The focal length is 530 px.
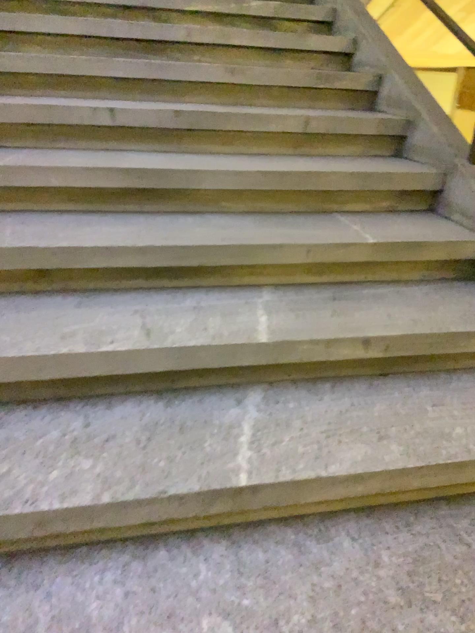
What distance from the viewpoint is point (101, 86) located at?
2.23 m

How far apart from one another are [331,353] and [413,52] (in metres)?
2.86

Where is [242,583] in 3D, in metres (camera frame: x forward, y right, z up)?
(1.04, 0.01, -0.54)

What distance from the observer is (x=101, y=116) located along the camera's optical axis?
6.33ft

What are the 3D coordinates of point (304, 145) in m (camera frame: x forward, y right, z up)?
(2.16, 0.28, 0.67)

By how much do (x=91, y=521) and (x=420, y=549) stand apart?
27.3 inches

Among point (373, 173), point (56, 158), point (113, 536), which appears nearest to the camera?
point (113, 536)

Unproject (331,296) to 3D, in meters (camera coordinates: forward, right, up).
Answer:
(1.60, 0.29, 0.04)

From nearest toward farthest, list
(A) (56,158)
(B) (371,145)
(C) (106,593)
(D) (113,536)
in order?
1. (C) (106,593)
2. (D) (113,536)
3. (A) (56,158)
4. (B) (371,145)

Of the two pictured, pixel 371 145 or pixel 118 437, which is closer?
pixel 118 437

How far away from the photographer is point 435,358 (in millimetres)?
1510

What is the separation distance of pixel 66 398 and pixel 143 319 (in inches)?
10.8

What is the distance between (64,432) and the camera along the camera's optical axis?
3.89 ft

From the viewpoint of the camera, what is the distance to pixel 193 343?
4.25 feet

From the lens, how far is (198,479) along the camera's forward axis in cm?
108

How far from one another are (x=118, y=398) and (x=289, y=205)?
97 cm

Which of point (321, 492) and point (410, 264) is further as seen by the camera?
point (410, 264)

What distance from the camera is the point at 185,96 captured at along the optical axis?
219 cm

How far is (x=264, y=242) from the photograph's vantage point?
1567mm

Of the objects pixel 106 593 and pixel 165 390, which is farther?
pixel 165 390

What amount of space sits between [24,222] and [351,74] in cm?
170

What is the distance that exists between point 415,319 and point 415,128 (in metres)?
1.04

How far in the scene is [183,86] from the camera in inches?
92.0
